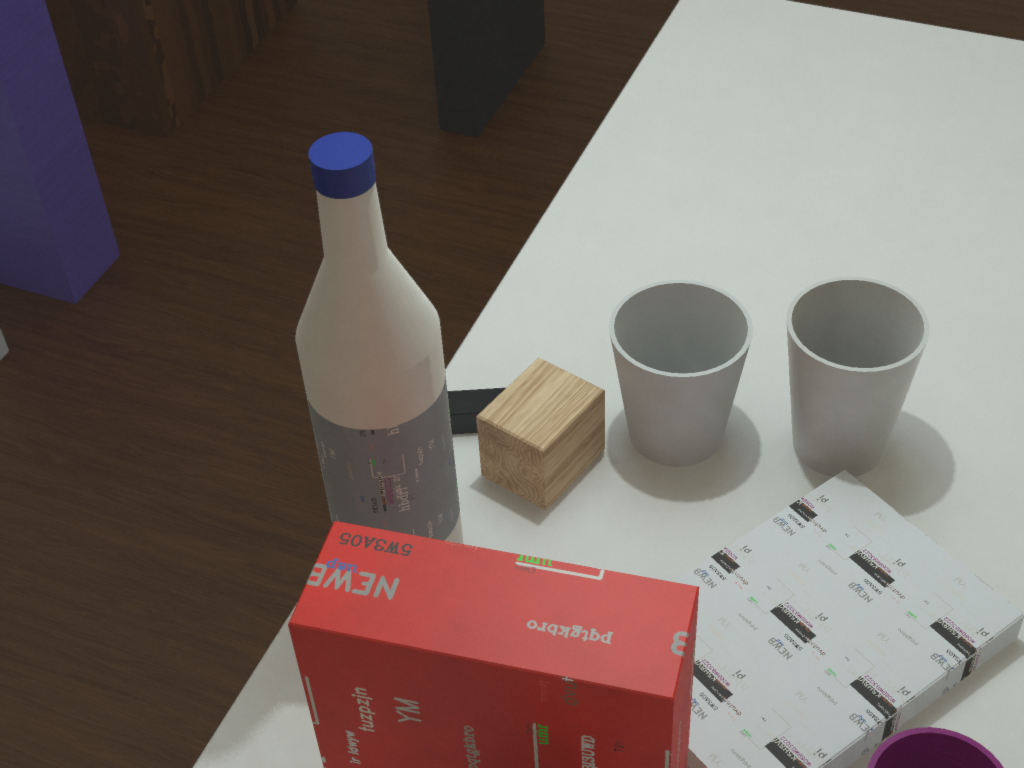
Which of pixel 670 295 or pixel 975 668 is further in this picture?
pixel 670 295

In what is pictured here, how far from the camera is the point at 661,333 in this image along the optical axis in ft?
3.19

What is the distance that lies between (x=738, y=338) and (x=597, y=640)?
350 millimetres

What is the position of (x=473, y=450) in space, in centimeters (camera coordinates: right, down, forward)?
(-2.5, 4.3, 98.4)

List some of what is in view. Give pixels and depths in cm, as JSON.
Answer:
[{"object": "block", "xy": [541, 432], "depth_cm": 91.6}]

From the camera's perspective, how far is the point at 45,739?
1804mm

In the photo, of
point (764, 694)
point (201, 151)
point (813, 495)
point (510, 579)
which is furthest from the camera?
point (201, 151)

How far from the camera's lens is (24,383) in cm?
224.1

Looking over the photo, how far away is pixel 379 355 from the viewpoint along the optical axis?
765 mm

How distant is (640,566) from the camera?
911mm

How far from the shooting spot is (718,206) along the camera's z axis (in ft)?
3.78

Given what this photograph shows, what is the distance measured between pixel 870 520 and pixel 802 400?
82 millimetres

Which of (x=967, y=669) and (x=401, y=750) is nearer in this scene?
(x=401, y=750)

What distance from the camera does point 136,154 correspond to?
8.652ft

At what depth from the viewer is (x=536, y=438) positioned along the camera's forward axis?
0.91m

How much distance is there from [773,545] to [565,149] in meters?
1.77

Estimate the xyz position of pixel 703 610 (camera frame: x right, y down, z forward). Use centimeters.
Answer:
(10.8, 12.8, 85.8)

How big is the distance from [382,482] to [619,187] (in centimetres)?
43.4
